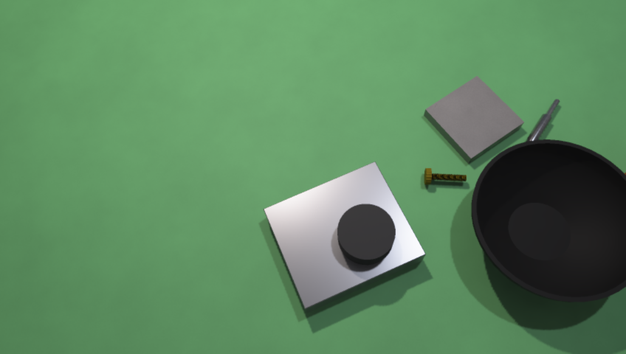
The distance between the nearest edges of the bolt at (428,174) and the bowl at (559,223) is 17 millimeters.
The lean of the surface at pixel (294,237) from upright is 90 deg.
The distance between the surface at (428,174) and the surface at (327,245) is 88 millimeters.
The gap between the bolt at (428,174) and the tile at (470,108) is 12 millimeters.
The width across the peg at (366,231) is 37 millimeters.
